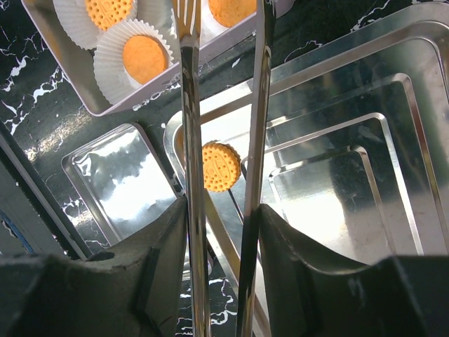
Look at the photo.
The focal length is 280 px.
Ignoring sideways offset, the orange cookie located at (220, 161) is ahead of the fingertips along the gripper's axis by 95 mm.
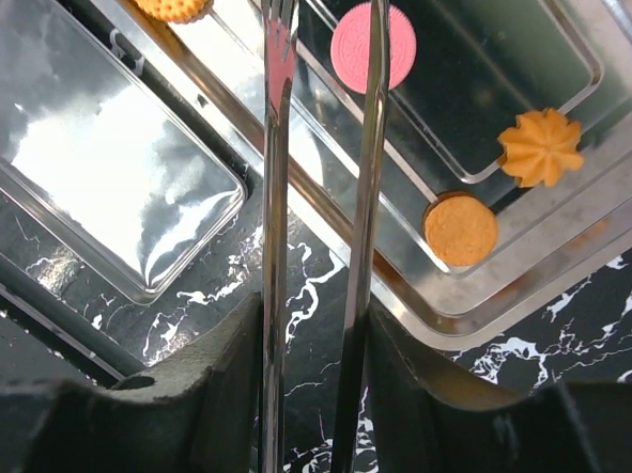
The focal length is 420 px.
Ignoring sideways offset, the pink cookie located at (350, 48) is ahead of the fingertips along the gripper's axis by 146 mm.
